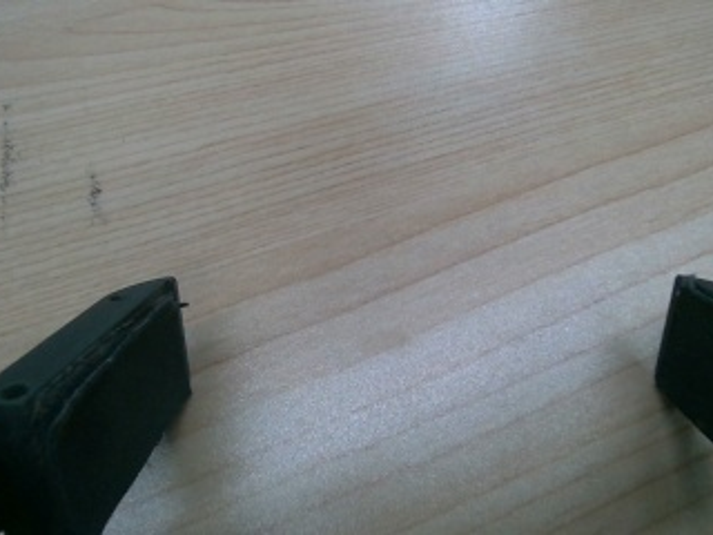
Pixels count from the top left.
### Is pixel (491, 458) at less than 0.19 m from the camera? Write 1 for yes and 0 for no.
1

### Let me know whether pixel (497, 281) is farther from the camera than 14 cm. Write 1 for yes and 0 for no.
0

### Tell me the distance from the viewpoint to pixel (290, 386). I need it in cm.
9.6 cm

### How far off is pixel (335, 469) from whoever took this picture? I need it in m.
0.089 m

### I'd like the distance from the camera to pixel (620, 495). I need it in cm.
8.5 cm

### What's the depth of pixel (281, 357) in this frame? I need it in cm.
9.9 cm

